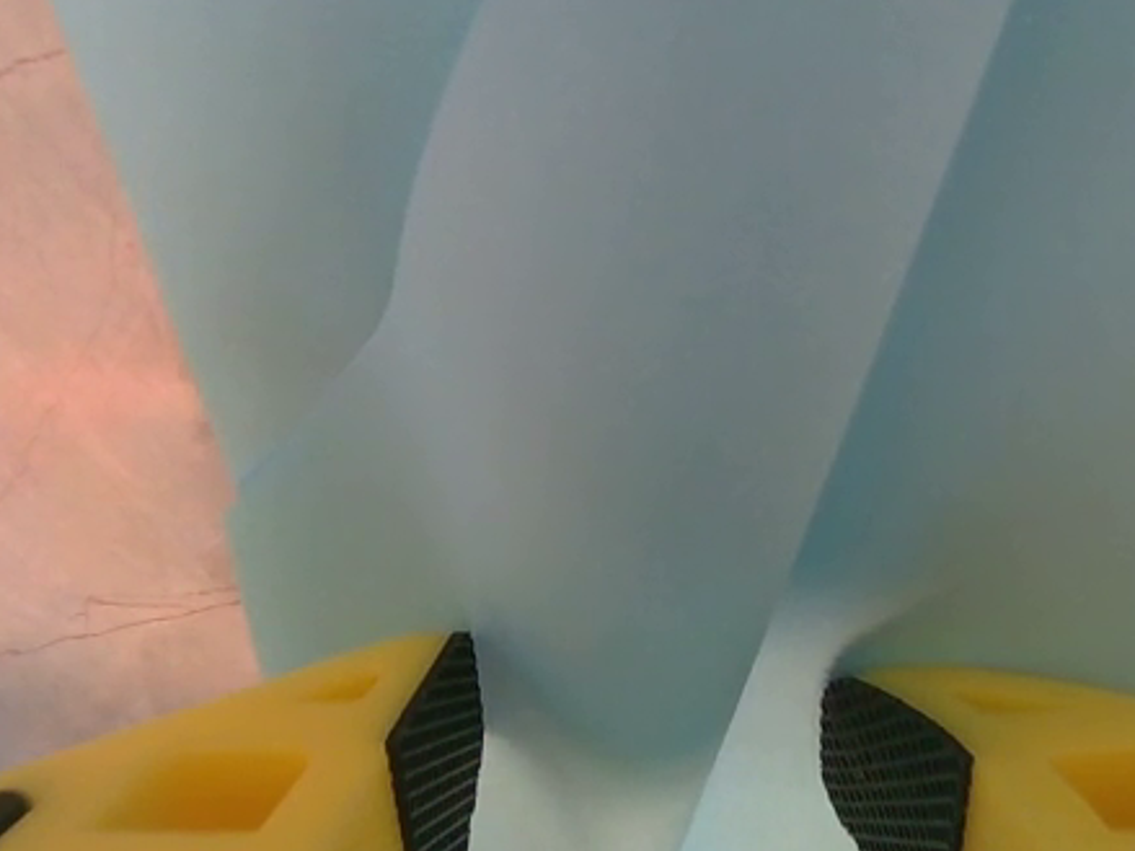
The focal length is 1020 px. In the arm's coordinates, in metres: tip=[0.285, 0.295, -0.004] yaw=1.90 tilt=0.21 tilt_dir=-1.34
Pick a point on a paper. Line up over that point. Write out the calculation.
Paper: at (1079, 353)
Where the gripper would land: (678, 681)
Offset right in the image ≈ 0.028 m
Offset up in the image ≈ 0.040 m
Image right, in the arm's axes = (cos(yaw), sin(yaw)) = (cos(1.90), sin(1.90)) = (-0.323, 0.946)
Image up, in the arm's axes = (-sin(yaw), cos(yaw)) = (-0.946, -0.323)
Move = offset right × image right + offset up × image up = 0.028 × (-0.323, 0.946) + 0.040 × (-0.946, -0.323) = (-0.047, 0.014) m
New position = tip + move = (0.285, 0.295) + (-0.047, 0.014) = (0.238, 0.309) m
Distance to move = √((-0.047)² + 0.014²) = 0.049 m
Lined up before the move (within 0.02 m)? 0.049 ≥ 0.02, so no
